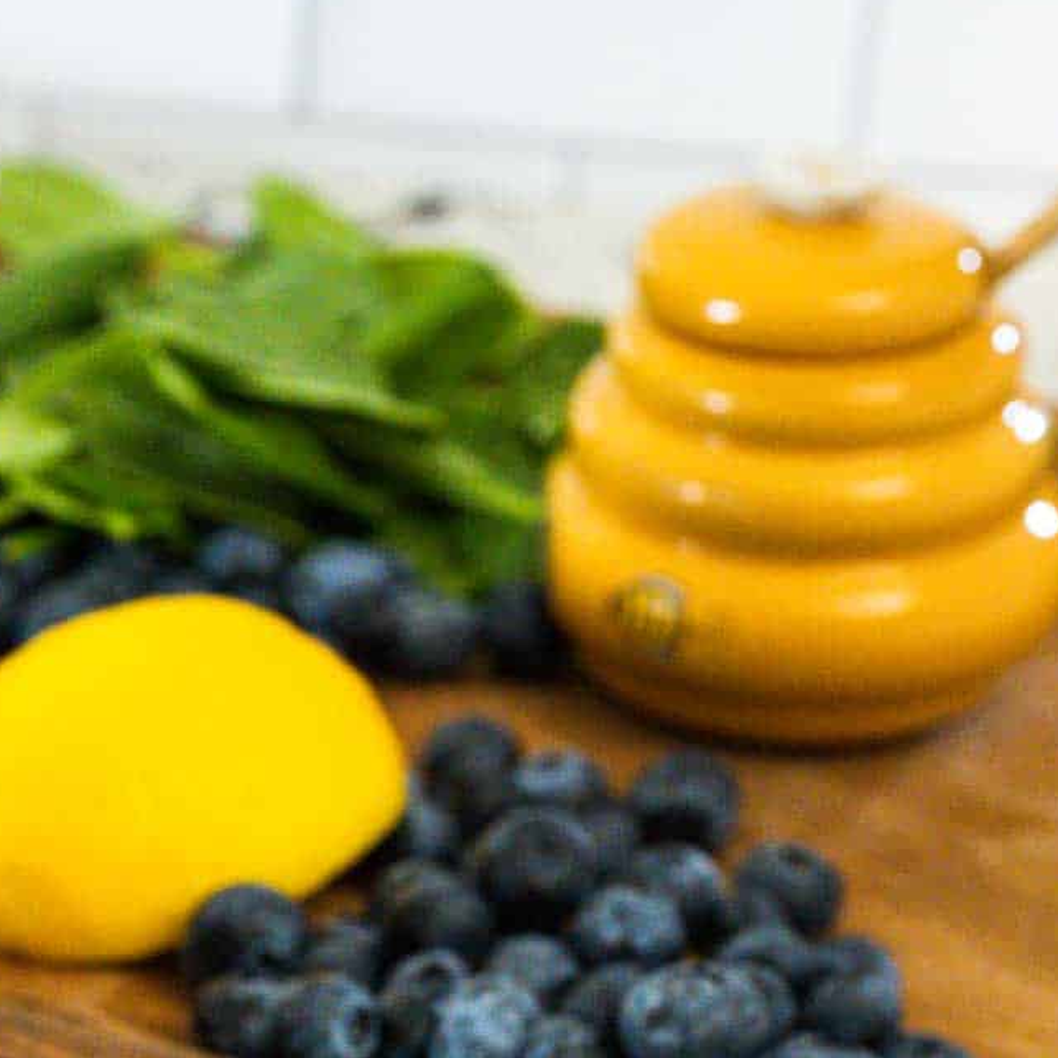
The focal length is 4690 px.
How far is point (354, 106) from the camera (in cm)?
104.9
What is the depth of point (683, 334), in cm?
76.1
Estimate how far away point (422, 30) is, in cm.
103.0
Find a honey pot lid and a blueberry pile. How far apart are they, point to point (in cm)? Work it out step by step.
Honey pot lid: pixel (808, 267), depth ≈ 74.8 cm
Blueberry pile: pixel (584, 968), depth ≈ 69.0 cm
Difference across the image ≈ 12.2 cm
Depth difference = 74.8 − 69.0 = 5.8 cm
Total distance = √(difference across the image² + depth difference²) = √(12.2² + 5.8²) = 13.5 cm
